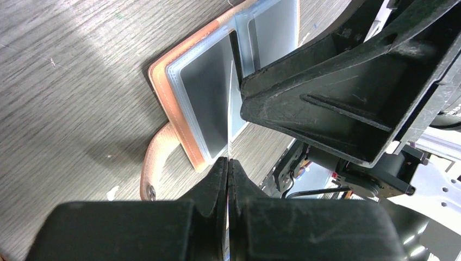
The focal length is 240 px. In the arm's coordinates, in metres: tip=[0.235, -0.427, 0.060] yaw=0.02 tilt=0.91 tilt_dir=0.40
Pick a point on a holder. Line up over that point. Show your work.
Holder: pixel (206, 81)
Where the gripper would land: (190, 140)
Gap right in the image ≈ 0.017 m
Gap up in the image ≈ 0.041 m
Image right, in the arm's axes = (cos(yaw), sin(yaw)) = (cos(0.02), sin(0.02)) = (1.000, 0.020)
Image up, in the arm's axes = (-sin(yaw), cos(yaw)) = (-0.020, 1.000)
Move = gap right · image right + gap up · image up = 0.017 · (1.000, 0.020) + 0.041 · (-0.020, 1.000) = (0.016, 0.041) m
Goal = tip + move = (0.235, -0.427) + (0.016, 0.041) = (0.251, -0.386) m
Length of the move = √(0.016² + 0.041²) = 0.044 m
Lined up to begin with (within 0.02 m)? 0.044 ≥ 0.02, so no
